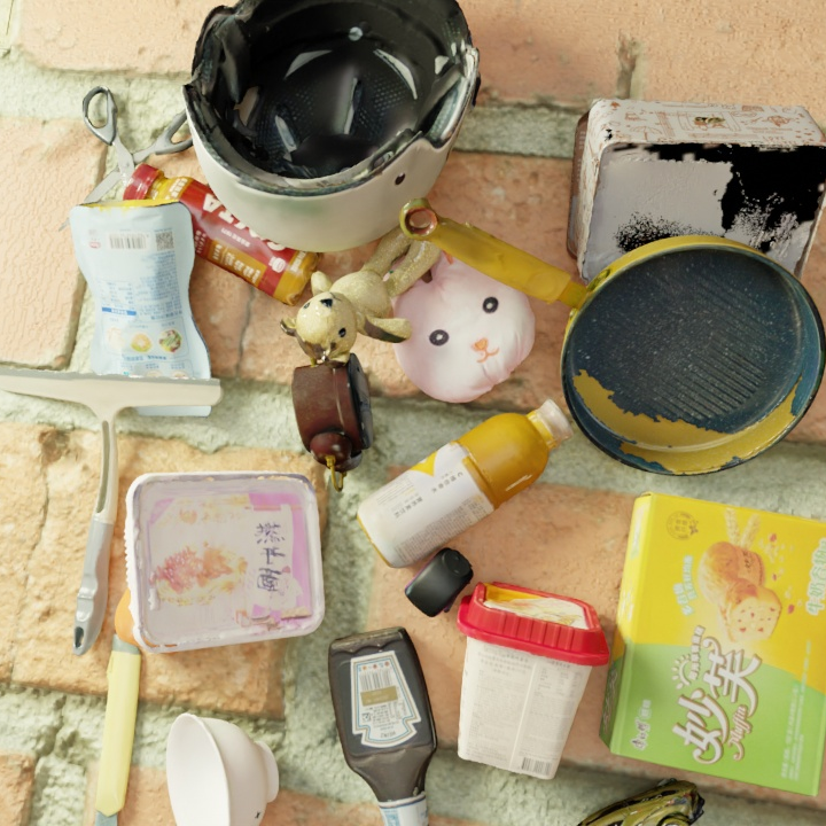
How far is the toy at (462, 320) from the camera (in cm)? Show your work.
Endpoints: (518, 290), (419, 389)
Physical size ≈ 12.0 cm
Size in the image = √((518 - 419)² + (389 - 290)²) = 140 px
Focal length ≈ 1050 px
Distance from the camera = focal length · physical size / size in the image = 1050 · 12.0 / 140 = 90.0 cm
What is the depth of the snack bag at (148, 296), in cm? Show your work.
Endpoints: (128, 200), (156, 415)
Physical size ≈ 18.7 cm
Size in the image = √((156 - 128)² + (415 - 200)²) = 217 px
Distance from the camera = focal length · physical size / size in the image = 1050 · 18.7 / 217 = 90.5 cm
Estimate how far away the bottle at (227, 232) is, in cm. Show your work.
Endpoints: (131, 176), (306, 285)
Physical size ≈ 17.9 cm
Size in the image = √((306 - 131)² + (285 - 176)²) = 206 px
Distance from the camera = focal length · physical size / size in the image = 1050 · 17.9 / 206 = 91.2 cm
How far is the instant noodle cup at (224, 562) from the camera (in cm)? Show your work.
Endpoints: (126, 562), (321, 562)
Physical size ≈ 15.9 cm
Size in the image = 321 - 126 = 195 px
Distance from the camera = focal length · physical size / size in the image = 1050 · 15.9 / 195 = 85.6 cm
